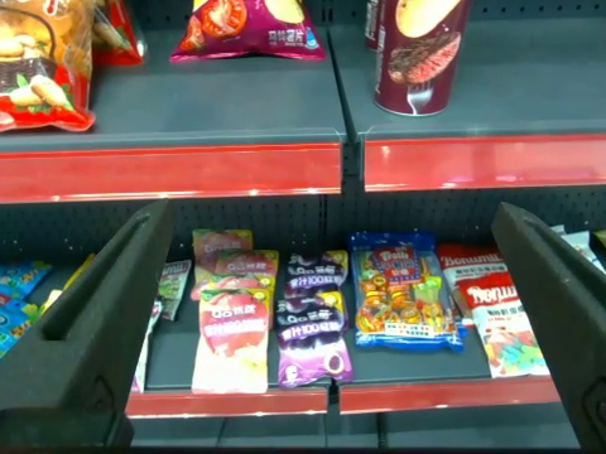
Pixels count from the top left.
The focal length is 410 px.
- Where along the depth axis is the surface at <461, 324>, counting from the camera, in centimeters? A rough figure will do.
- about 66 centimeters
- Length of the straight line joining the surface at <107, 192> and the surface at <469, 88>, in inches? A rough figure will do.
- about 13 inches
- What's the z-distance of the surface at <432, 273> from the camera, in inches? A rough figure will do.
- about 28 inches
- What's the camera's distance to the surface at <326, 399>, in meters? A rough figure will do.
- about 0.60 meters
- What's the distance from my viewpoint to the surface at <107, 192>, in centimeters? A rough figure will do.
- about 34 centimeters
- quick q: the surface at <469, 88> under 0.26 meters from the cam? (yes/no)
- no
